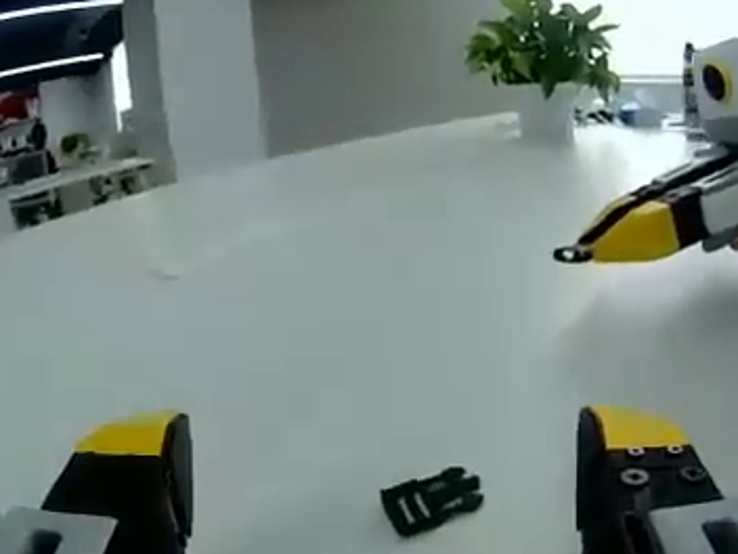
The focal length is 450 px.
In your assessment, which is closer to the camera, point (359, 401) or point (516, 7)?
point (359, 401)

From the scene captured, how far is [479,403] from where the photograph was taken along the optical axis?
18.1 cm

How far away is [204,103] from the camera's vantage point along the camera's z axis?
102.69 inches

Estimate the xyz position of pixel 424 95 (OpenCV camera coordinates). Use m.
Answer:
(0.347, -1.112, 2.569)

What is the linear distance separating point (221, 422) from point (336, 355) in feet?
0.23

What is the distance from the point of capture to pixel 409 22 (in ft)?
7.95

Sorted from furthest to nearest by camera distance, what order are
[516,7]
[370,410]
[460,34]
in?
1. [460,34]
2. [516,7]
3. [370,410]

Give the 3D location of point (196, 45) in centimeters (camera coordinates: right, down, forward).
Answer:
(-115.2, -148.1, 246.4)

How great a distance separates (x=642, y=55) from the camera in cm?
175.3

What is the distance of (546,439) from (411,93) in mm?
2755

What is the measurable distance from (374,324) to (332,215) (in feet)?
0.83

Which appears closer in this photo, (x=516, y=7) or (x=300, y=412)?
(x=300, y=412)

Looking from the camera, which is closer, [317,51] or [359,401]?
[359,401]

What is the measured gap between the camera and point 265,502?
0.473 ft

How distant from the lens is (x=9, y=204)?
155.2cm

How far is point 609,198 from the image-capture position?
1.398 ft

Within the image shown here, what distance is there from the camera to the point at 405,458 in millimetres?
158

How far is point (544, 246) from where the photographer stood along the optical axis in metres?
0.33

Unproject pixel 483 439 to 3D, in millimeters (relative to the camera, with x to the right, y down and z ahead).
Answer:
(44, 64, 162)

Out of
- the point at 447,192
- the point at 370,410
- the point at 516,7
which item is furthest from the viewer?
the point at 516,7

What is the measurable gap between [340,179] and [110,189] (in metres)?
2.90

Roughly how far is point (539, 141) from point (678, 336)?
74.9 cm

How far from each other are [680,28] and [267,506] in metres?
2.49
